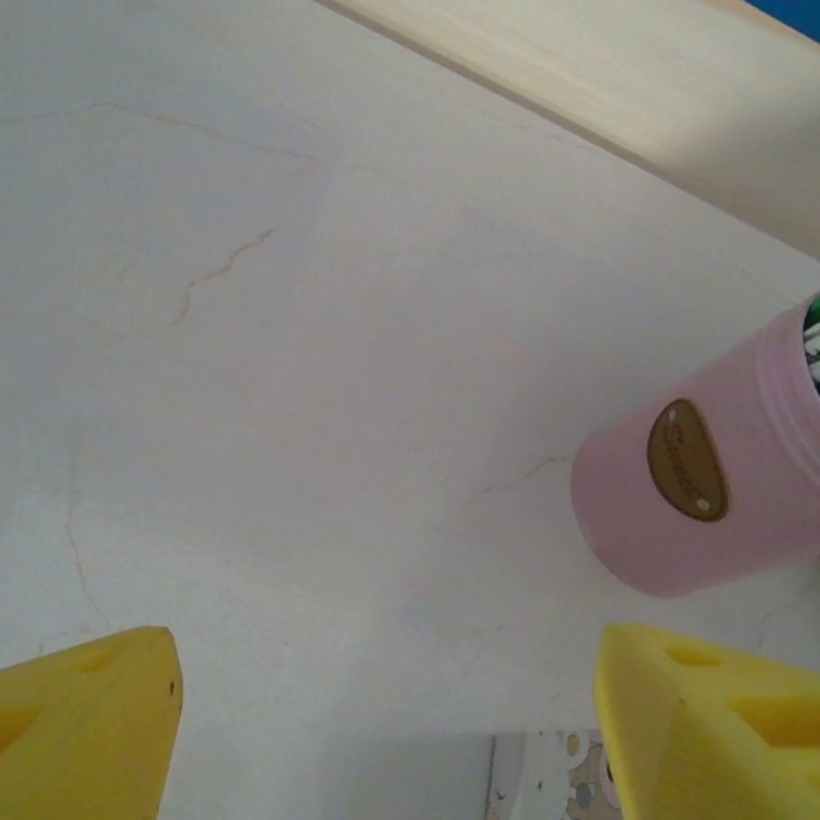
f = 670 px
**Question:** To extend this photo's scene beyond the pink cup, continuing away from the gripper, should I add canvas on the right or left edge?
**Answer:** Right

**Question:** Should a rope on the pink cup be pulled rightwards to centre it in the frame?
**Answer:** No

